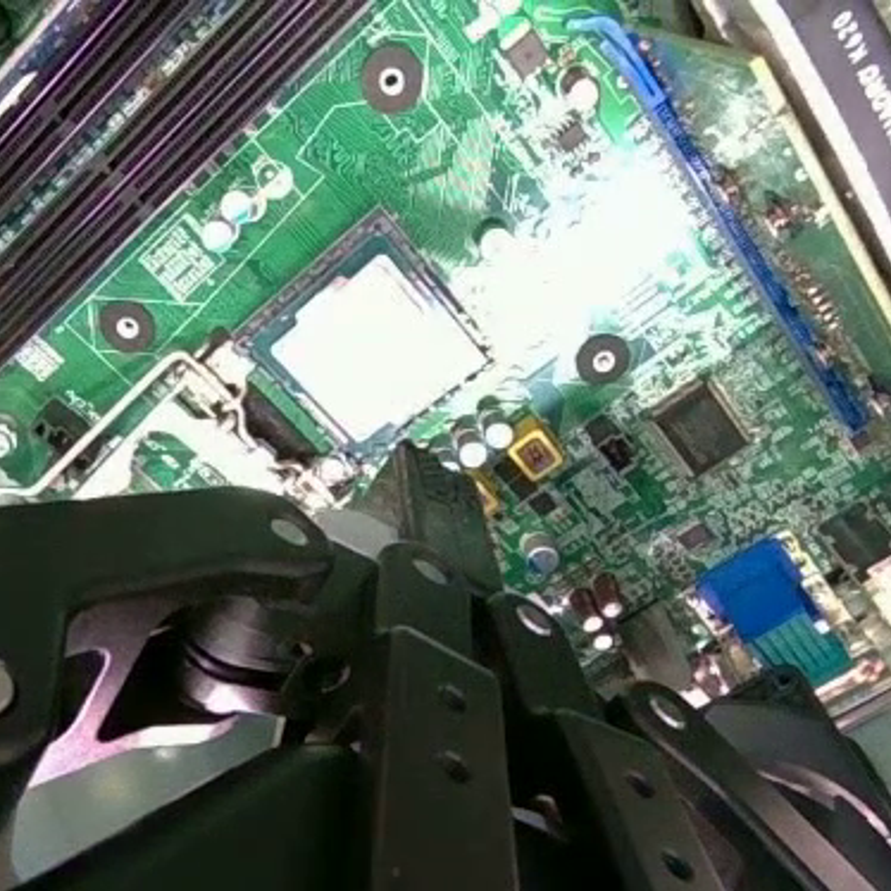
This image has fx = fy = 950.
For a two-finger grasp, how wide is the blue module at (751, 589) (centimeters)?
I'd estimate 1.9 cm.
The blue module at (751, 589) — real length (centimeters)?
Around 3.7 cm, longest side.
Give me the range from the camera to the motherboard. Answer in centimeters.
I'd say 19.9 cm.
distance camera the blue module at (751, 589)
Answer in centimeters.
Estimated at 23.4 cm.
